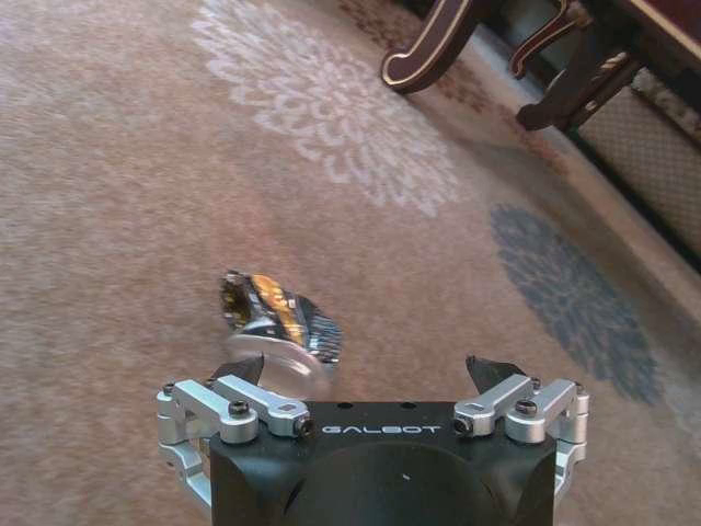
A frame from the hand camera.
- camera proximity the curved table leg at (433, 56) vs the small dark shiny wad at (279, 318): The small dark shiny wad.
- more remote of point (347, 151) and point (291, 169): Point (347, 151).
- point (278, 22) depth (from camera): 68 centimeters.
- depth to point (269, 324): 23 centimeters.
